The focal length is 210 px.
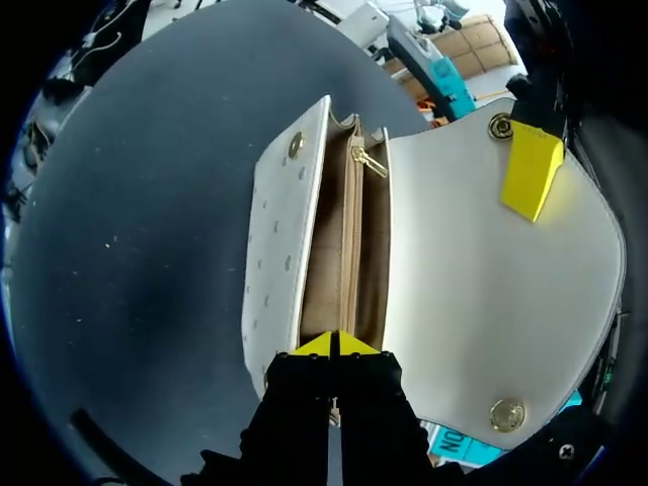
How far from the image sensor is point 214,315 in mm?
160

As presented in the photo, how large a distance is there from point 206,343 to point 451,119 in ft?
4.979

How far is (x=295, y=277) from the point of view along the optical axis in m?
0.098

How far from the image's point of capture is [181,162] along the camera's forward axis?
0.145 meters

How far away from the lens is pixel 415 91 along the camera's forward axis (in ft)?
6.875

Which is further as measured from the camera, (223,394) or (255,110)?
(255,110)

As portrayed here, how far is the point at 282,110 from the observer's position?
218mm

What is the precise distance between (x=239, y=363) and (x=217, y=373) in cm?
2.5

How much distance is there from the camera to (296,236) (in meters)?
0.105

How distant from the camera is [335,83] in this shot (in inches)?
11.26

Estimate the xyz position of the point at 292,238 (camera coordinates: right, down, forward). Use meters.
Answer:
(-0.022, -0.006, 0.107)

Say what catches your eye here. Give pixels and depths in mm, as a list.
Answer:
- cream bag (278, 243): 118 mm

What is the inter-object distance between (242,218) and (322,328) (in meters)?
0.130

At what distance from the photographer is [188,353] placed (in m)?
0.138

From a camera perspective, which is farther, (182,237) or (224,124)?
(224,124)

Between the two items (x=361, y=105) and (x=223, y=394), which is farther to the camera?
(x=361, y=105)

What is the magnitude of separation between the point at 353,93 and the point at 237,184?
29.1 cm

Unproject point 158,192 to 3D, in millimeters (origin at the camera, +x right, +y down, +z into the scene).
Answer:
(-150, -50, 131)
